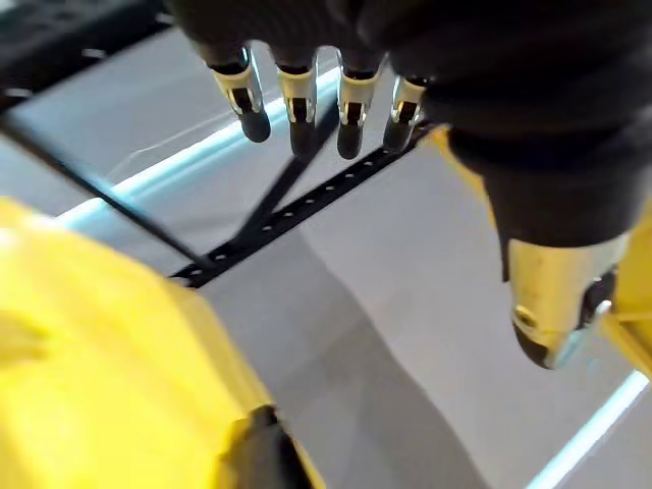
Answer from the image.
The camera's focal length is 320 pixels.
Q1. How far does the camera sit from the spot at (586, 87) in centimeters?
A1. 7.8 cm

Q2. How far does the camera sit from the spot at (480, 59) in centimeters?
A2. 5.1 cm

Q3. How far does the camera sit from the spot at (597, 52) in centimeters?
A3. 7.2 cm

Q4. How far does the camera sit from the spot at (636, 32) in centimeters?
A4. 6.8 cm

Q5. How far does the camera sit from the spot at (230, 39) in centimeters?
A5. 7.3 cm

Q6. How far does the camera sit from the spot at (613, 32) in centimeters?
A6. 6.9 cm

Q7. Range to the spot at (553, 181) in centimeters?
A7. 6.7 cm

